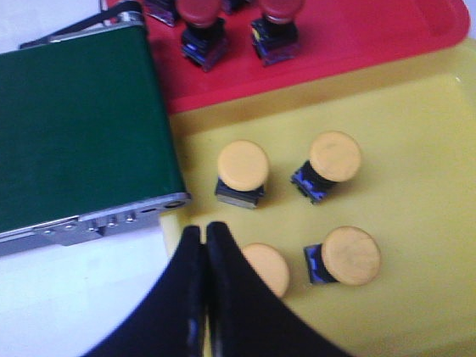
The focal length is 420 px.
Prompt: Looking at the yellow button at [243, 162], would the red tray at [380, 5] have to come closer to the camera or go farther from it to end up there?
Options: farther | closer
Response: closer

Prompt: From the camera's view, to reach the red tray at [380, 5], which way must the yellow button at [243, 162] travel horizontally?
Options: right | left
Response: right

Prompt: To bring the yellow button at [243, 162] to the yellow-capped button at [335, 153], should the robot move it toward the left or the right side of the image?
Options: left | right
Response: right

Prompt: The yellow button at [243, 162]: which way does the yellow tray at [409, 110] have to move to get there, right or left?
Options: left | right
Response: left

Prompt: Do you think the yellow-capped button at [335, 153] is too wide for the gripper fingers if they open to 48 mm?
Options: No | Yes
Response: No

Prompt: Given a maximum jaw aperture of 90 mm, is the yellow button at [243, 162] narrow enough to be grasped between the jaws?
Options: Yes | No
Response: Yes

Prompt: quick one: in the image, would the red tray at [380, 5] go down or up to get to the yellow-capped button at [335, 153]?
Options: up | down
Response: down

